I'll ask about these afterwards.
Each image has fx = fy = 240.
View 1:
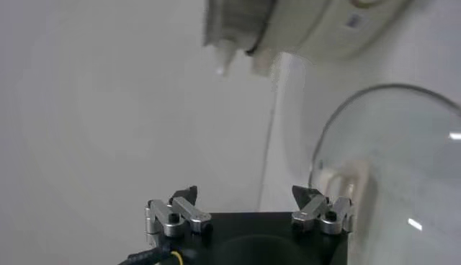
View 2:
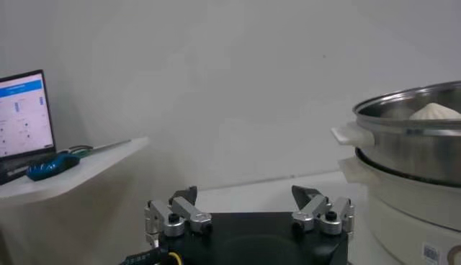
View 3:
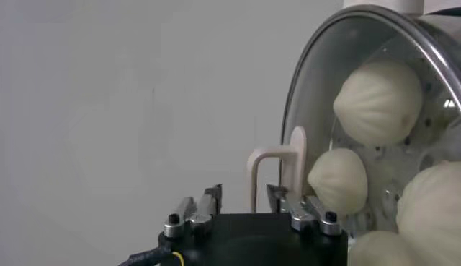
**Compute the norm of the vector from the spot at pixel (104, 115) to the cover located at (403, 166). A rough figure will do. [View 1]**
About 0.66m.

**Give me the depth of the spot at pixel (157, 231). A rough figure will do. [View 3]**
About 0.54m.

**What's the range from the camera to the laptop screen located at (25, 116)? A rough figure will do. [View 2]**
About 0.69m.

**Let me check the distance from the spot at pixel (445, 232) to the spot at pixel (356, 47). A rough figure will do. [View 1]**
About 0.22m.

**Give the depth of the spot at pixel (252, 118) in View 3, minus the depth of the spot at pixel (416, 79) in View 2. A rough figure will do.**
-0.08m.

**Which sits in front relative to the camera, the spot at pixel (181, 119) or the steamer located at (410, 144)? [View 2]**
The steamer located at (410, 144).

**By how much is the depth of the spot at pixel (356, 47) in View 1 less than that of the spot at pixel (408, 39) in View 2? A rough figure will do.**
0.29m.

